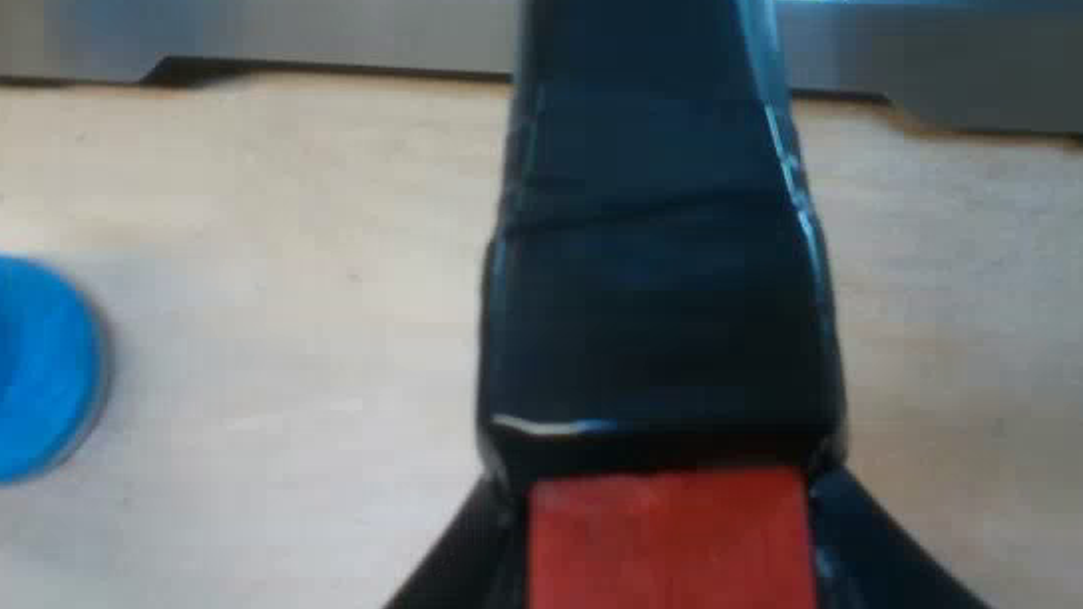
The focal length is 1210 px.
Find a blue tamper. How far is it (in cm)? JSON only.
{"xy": [24, 367], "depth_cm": 25.0}
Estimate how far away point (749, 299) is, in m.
0.087
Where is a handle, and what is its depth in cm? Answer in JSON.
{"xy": [648, 148], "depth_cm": 9.3}
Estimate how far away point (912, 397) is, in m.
0.260
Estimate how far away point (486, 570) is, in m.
0.085
